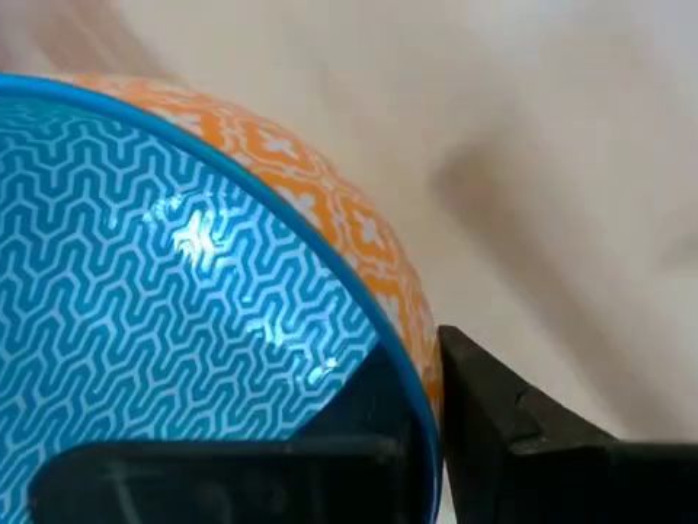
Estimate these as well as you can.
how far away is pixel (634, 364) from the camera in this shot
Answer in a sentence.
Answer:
Pixel (634, 364) has a depth from the camera of 18.0 centimeters.
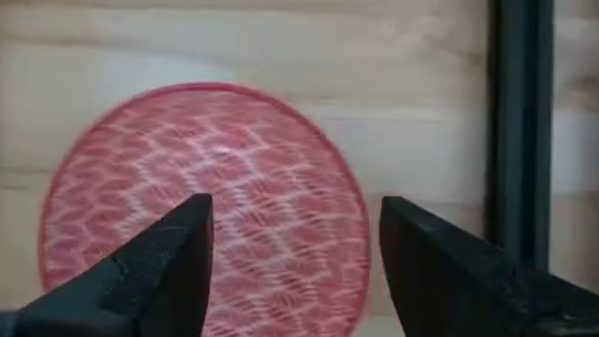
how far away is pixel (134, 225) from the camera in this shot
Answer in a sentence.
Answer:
Pixel (134, 225) has a depth from the camera of 23.4 centimeters.
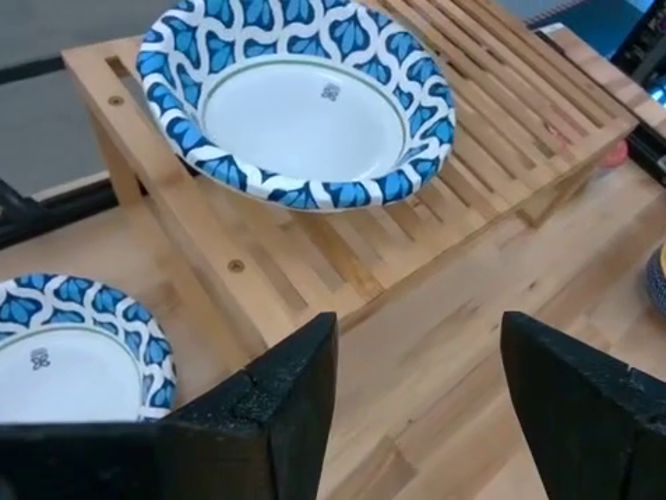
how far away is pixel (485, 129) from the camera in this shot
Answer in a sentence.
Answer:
Pixel (485, 129) has a depth from the camera of 35.3 centimeters.
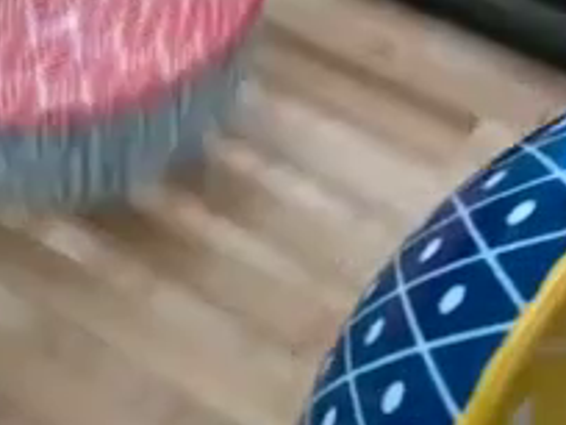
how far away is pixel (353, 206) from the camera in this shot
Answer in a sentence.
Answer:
Pixel (353, 206) has a depth from the camera of 26.4 centimeters.
